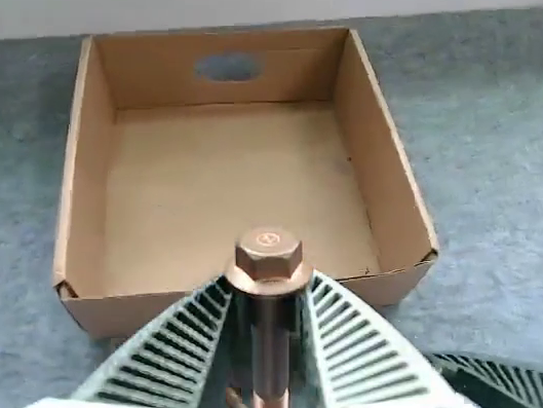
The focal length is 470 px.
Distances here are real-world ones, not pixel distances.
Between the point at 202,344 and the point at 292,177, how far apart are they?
27.6cm

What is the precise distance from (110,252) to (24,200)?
79 millimetres

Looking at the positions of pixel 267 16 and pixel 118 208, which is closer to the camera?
pixel 118 208

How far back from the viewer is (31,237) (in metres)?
0.315

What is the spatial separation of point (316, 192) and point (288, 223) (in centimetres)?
3.8

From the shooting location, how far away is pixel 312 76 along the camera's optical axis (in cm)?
39.7

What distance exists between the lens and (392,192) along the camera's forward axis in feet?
1.008

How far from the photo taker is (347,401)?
7.9 centimetres

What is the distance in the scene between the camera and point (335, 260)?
0.326 meters

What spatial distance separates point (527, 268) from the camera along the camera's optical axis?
31.8 centimetres

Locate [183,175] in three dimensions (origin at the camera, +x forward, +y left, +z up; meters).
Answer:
(0.351, 0.067, 0.022)

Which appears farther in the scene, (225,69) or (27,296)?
(225,69)

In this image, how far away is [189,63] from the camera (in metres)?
0.366

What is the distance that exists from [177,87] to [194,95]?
0.052 ft

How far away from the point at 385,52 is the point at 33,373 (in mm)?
383

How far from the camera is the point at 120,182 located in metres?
0.340

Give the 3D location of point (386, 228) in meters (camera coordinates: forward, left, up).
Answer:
(0.316, -0.078, -0.017)

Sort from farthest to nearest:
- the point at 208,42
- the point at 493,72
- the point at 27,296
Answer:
the point at 493,72 > the point at 208,42 > the point at 27,296

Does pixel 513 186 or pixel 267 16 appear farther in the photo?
pixel 267 16

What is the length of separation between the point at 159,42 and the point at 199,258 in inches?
6.49

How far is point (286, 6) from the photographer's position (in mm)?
478

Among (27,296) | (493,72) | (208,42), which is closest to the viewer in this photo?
(27,296)

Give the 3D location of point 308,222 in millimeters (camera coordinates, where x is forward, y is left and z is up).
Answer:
(342, -27, -14)
